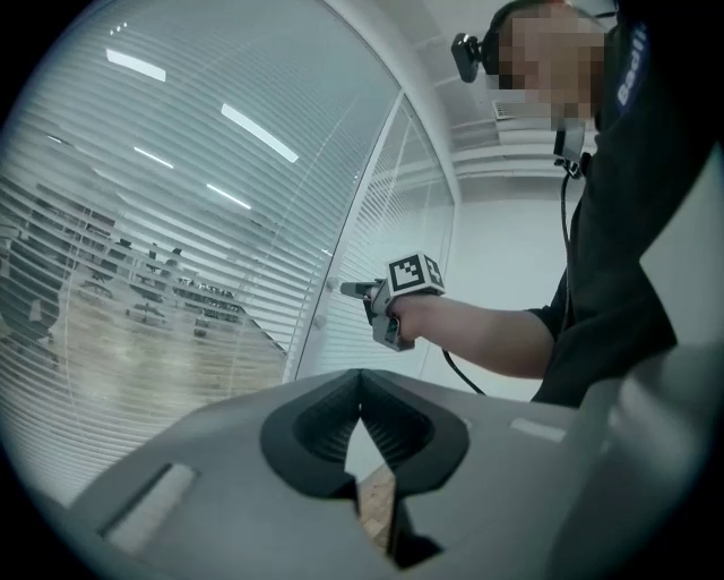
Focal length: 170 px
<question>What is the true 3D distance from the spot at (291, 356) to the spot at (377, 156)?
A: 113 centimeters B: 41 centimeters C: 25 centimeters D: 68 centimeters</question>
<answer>D</answer>
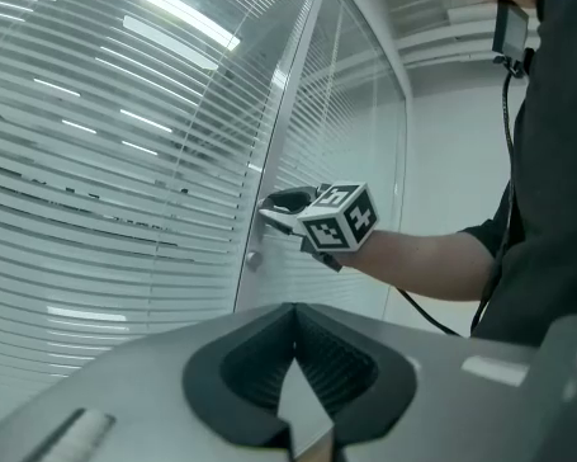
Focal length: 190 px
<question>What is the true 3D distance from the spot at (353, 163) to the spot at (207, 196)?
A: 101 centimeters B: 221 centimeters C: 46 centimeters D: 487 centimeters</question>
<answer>C</answer>
